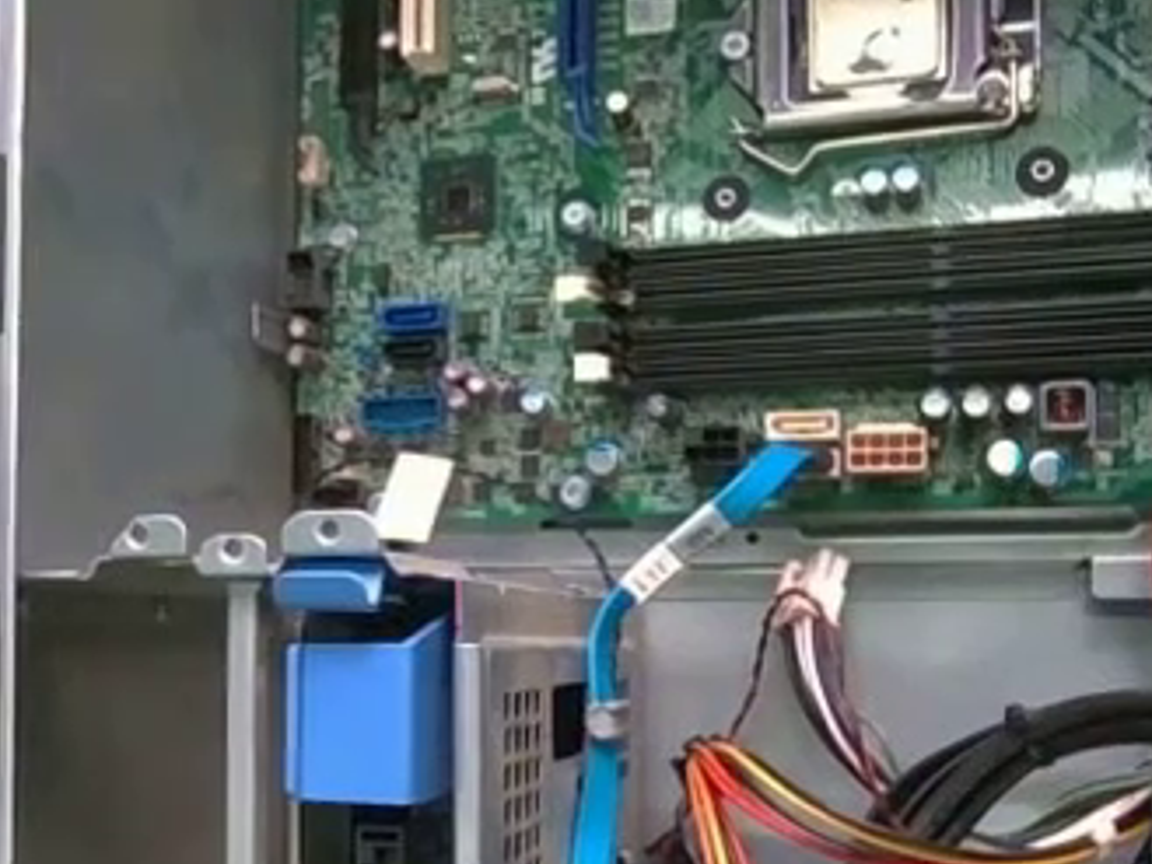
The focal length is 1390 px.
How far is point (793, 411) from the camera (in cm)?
34.8
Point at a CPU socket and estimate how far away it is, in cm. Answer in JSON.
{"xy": [891, 36], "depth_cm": 33.7}
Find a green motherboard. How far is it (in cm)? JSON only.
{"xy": [814, 92], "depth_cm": 34.4}
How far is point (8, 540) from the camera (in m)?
0.239
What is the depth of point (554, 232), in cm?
36.8
